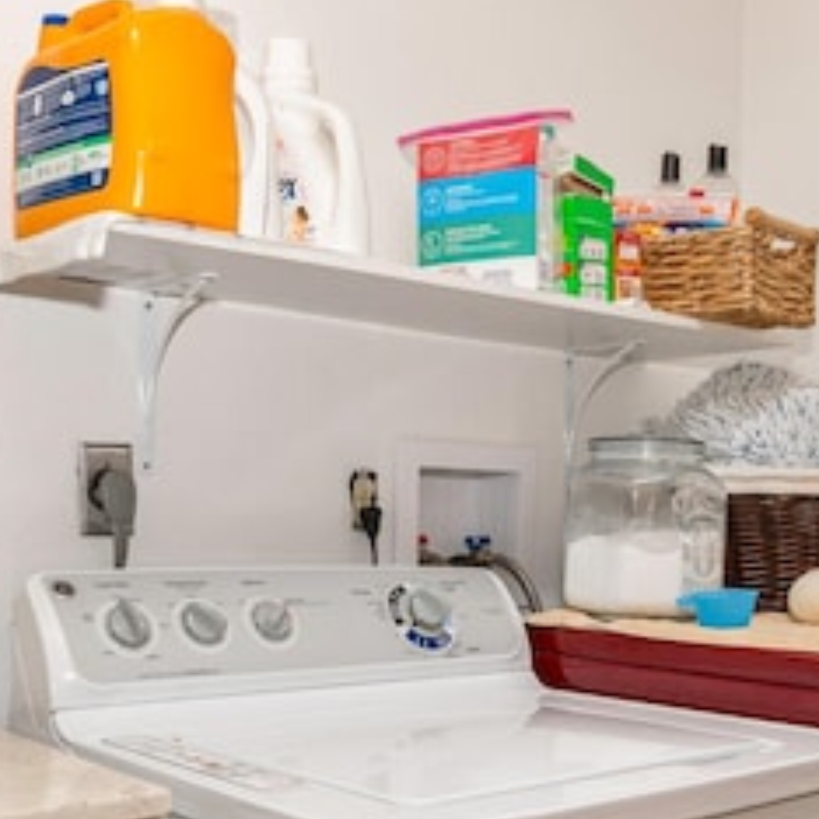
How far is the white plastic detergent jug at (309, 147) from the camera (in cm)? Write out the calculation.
Opposite edges: (305, 42), (316, 248)
Actual size ≈ 26.1 cm
Apparent size = √((316 − 305)² + (248 − 42)²) = 206 px
Focal length ≈ 1250 px
Depth = focal length × actual size ÷ apparent size = 1250 × 26.1 ÷ 206 = 158.4 cm
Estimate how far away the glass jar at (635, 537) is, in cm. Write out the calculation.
Opposite edges: (644, 433), (644, 619)
Actual size ≈ 28.5 cm
Apparent size = 619 − 433 = 186 px
Depth = focal length × actual size ÷ apparent size = 1250 × 28.5 ÷ 186 = 191.5 cm
